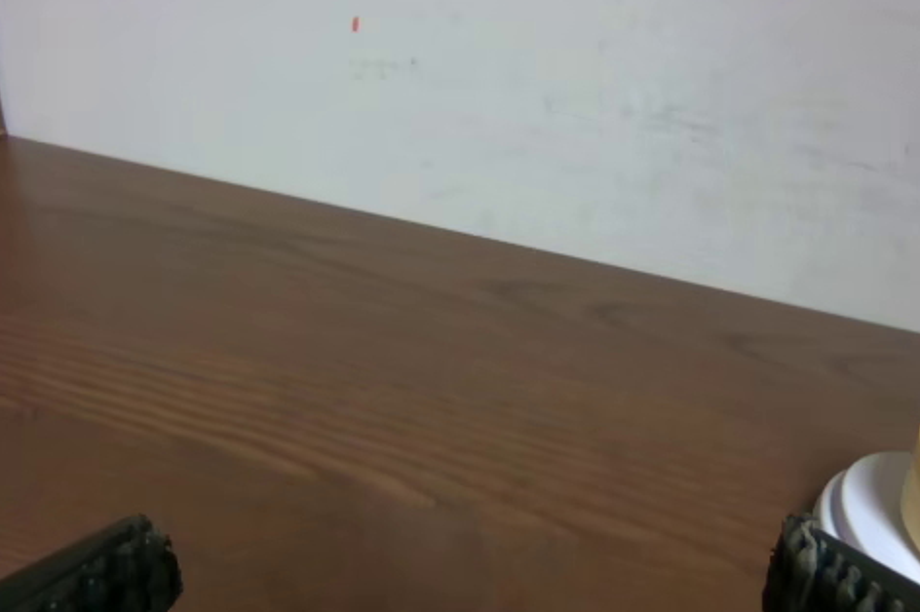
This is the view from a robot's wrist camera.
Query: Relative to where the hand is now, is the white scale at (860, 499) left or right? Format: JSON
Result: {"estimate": "right"}
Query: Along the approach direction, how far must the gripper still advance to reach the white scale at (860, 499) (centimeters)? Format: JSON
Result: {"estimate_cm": 17.8}
